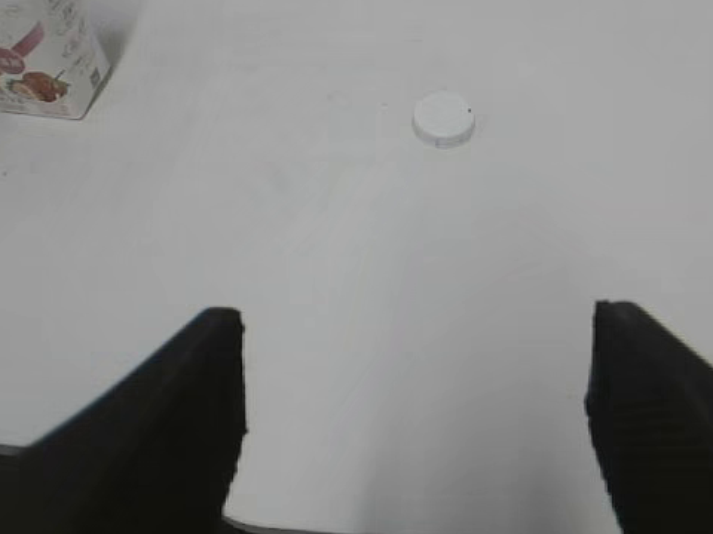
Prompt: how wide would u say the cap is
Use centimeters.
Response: 4.0 centimeters.

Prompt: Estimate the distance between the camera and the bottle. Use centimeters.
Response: 40.1 centimeters.

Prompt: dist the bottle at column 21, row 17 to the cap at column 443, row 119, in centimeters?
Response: 24.5 centimeters.

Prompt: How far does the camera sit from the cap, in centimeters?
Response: 46.3 centimeters.

